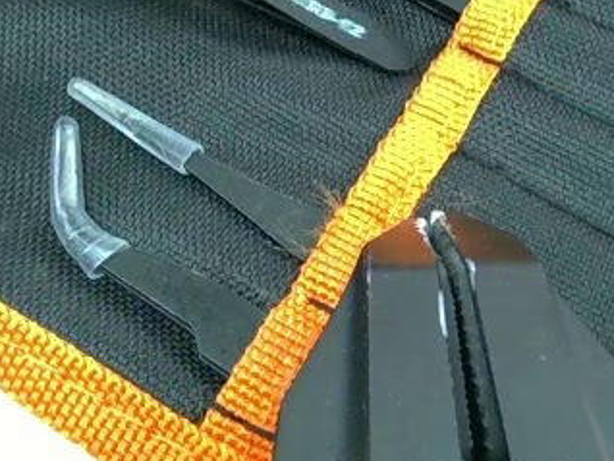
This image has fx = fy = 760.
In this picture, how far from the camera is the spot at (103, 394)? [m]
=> 0.099
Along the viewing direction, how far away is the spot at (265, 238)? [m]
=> 0.107
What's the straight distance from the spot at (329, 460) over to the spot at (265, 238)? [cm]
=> 4.9
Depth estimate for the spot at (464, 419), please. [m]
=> 0.061
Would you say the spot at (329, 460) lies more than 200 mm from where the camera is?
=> no
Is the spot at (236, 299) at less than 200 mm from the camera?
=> yes
